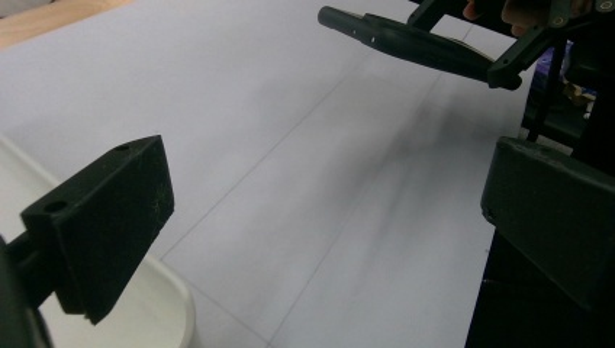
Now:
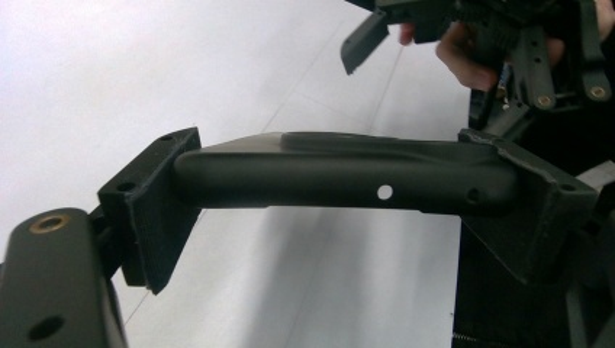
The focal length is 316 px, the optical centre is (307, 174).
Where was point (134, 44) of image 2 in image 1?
[232, 29]
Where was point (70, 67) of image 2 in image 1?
[186, 43]
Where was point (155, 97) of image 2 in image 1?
[245, 66]
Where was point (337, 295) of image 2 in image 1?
[379, 218]
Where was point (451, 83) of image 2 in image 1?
hidden
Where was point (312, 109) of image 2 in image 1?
[371, 82]
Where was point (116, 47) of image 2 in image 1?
[219, 30]
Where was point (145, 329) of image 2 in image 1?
[227, 214]
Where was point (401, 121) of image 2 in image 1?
[454, 97]
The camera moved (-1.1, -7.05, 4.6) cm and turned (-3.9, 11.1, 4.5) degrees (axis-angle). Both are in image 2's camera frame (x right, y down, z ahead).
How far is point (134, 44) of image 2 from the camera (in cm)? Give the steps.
Match in image 1: (232, 29)
Lens distortion: small
Without the rotation = (232, 29) rotated by (3.9, -11.1, -4.5) degrees = (145, 0)
Shift in y = 0 - 44 = -44 px
Pixels from centre = 0 - 174 = -174 px
Depth = (focal length * move down - pixels from centre * move ahead) / shift = (316 * (-7.05) - (-174) * 4.6) / (-44) = (-2227.8 - (-800.4)) / (-44) = -1427.4 / (-44) = 32.4 cm
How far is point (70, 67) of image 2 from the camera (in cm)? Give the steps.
Match in image 1: (186, 43)
Lens distortion: small
Without the rotation = (186, 43) rotated by (3.9, -11.1, -4.5) degrees = (91, 15)
Shift in y = 15 - 67 = -52 px
Pixels from centre = 15 - 174 = -159 px
Depth = (focal length * move down - pixels from centre * move ahead) / shift = (316 * (-7.05) - (-159) * 4.6) / (-52) = (-2227.8 - (-731.4)) / (-52) = -1496.4 / (-52) = 28.8 cm
